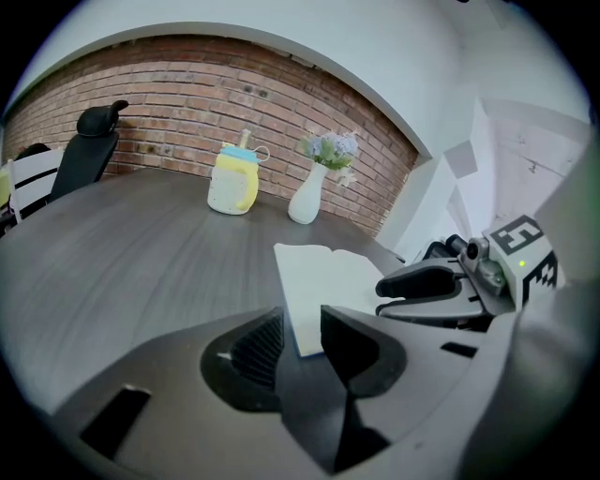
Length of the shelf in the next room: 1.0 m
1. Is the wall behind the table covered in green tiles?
No, it's brick.
2. I'd like the distance from the camera to point (309, 272). Tell me briefly.
Looks like 25.5 centimeters.
3. How far off is the book at (320, 271) from whoever took this picture? Tell me briefly.
Maybe 26.7 centimeters.
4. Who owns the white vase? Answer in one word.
Unknown
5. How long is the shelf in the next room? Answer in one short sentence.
The shelf in the next room is 1.0 m long.
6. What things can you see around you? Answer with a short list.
Table, open book, vase with flowers, yellow and white bottle, chairs, brick wall, grippers
